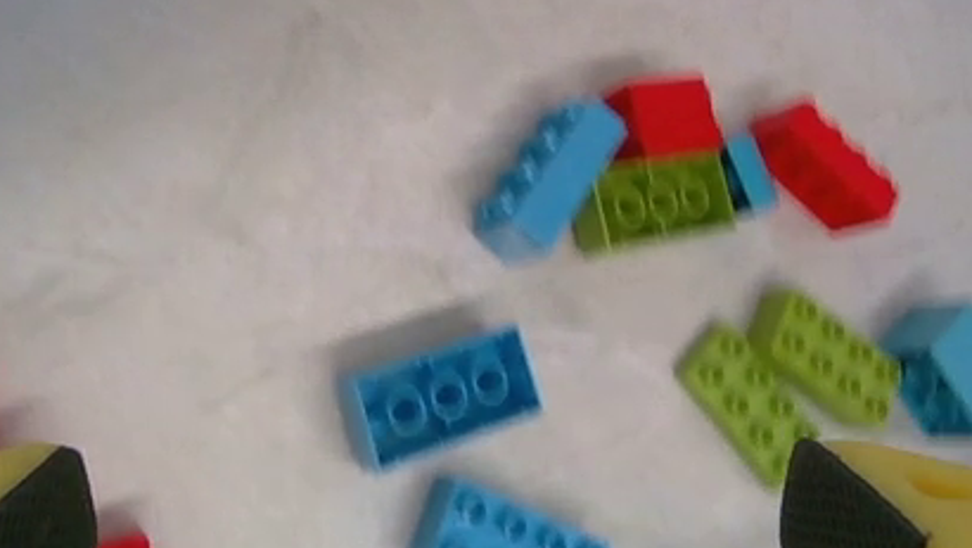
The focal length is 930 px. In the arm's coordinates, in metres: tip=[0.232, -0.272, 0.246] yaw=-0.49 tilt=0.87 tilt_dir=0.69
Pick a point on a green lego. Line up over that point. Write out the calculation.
Green lego: pixel (662, 198)
Where the gripper would land: (136, 471)
Error right in the image ~ 0.187 m
Error up in the image ~ 0.100 m
Image right, in the arm's axes = (cos(yaw), sin(yaw)) = (cos(-0.49), sin(-0.49)) = (0.882, -0.471)
Image up, in the arm's axes = (-sin(yaw), cos(yaw)) = (0.471, 0.882)
Move = error right * image right + error up * image up = 0.187 * (0.882, -0.471) + 0.100 * (0.471, 0.882) = (0.212, 0.000) m
Target = tip + move = (0.232, -0.272) + (0.212, 0.000) = (0.444, -0.272) m
Distance to move = sqrt(0.212**2 + 0.000**2) = 0.212 m
Already lined up (within 0.02 m)? 0.212 >= 0.02, so no
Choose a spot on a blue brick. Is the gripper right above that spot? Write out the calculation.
Blue brick: pixel (482, 542)
Where the gripper would land: (136, 471)
Error right in the image ~ 0.110 m
Error up in the image ~ -0.023 m
Image right, in the arm's axes = (cos(yaw), sin(yaw)) = (cos(-0.49), sin(-0.49)) = (0.882, -0.471)
Image up, in the arm's axes = (-sin(yaw), cos(yaw)) = (0.471, 0.882)
Move = error right * image right + error up * image up = 0.110 * (0.882, -0.471) + (-0.023) * (0.471, 0.882) = (0.086, -0.072) m
Target = tip + move = (0.232, -0.272) + (0.086, -0.072) = (0.318, -0.344) m
Distance to move = sqrt(0.086**2 + (-0.072)**2) = 0.112 m
Lined up (within 0.02 m)? 0.112 >= 0.02, so no
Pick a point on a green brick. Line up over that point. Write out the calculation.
Green brick: pixel (719, 373)
Where the gripper would land: (136, 471)
Error right in the image ~ 0.217 m
Error up in the image ~ 0.034 m
Image right, in the arm's axes = (cos(yaw), sin(yaw)) = (cos(-0.49), sin(-0.49)) = (0.882, -0.471)
Image up, in the arm's axes = (-sin(yaw), cos(yaw)) = (0.471, 0.882)
Move = error right * image right + error up * image up = 0.217 * (0.882, -0.471) + 0.034 * (0.471, 0.882) = (0.207, -0.072) m
Target = tip + move = (0.232, -0.272) + (0.207, -0.072) = (0.439, -0.344) m
Distance to move = sqrt(0.207**2 + (-0.072)**2) = 0.219 m
Already lined up (within 0.02 m)? 0.219 >= 0.02, so no
